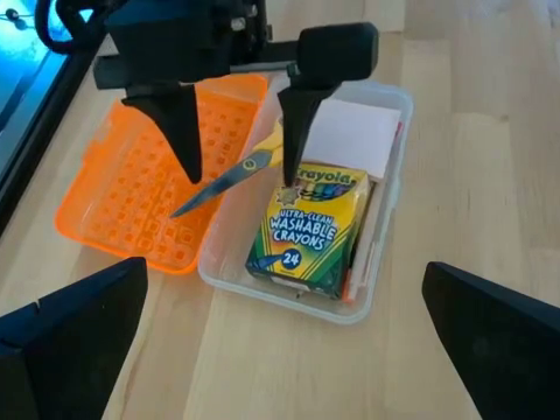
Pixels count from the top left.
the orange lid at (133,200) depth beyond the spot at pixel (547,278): 2.5 inches.
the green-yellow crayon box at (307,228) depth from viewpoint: 11.4 inches.
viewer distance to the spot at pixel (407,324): 11.3 inches.
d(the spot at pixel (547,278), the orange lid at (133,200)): 13.8 inches.
